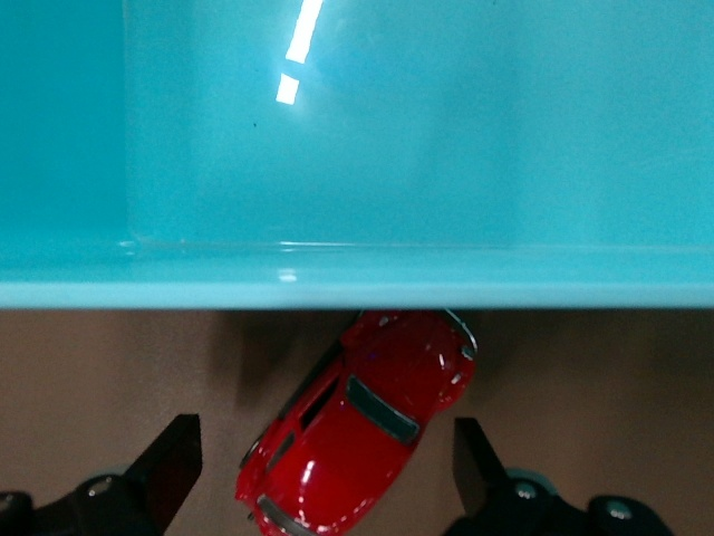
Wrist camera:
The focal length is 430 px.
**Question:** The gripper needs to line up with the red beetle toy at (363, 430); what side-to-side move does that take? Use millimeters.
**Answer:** Right: 12 millimeters

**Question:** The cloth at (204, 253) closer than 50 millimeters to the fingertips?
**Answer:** No cloth visible

